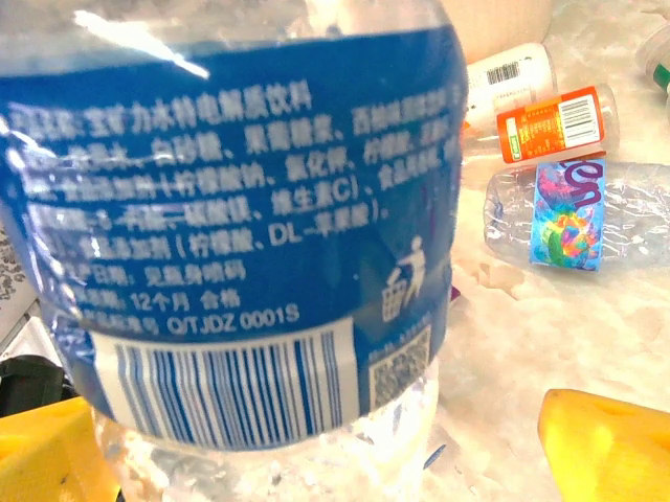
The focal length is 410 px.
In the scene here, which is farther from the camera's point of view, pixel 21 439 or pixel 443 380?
pixel 443 380

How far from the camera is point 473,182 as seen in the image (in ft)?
1.327

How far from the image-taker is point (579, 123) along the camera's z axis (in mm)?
322

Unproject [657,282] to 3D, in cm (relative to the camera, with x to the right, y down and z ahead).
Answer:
(23.9, 2.0, 30.1)

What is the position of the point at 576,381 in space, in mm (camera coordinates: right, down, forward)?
(177, 92, 299)

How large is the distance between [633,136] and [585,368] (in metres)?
0.211

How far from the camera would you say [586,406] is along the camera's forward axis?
80mm

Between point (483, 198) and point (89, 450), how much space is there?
14.91 inches

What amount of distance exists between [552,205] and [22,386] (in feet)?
1.629

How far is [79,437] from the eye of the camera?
2.96 inches

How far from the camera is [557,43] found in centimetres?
43.4

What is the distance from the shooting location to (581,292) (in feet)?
1.059

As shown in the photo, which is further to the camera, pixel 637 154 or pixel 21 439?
pixel 637 154

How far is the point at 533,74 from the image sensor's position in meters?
0.357

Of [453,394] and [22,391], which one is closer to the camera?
[453,394]

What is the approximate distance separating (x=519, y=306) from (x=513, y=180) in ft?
0.344

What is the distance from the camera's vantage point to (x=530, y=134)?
0.340 m

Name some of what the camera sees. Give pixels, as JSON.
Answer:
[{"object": "blue-labelled bottle", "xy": [241, 209]}]
